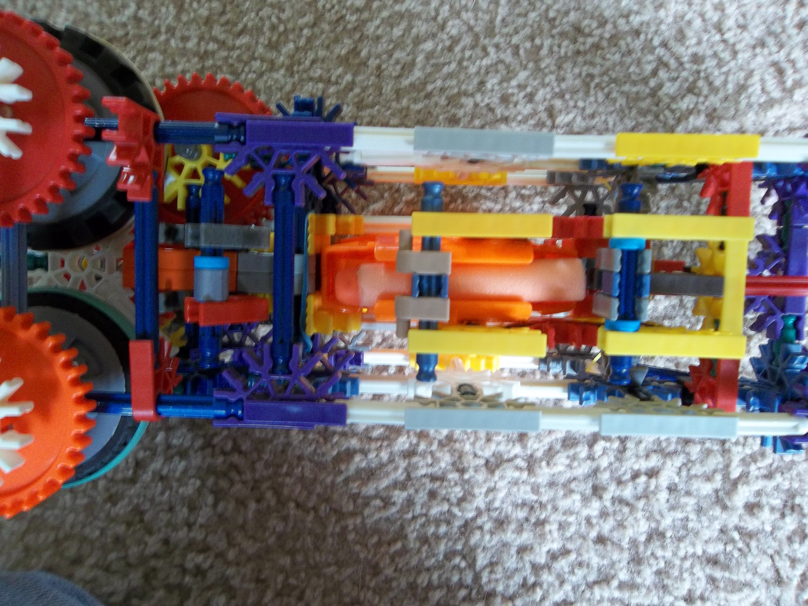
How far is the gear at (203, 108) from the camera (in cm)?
20.2
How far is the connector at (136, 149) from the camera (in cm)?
16.5
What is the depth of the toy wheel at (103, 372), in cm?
19.4
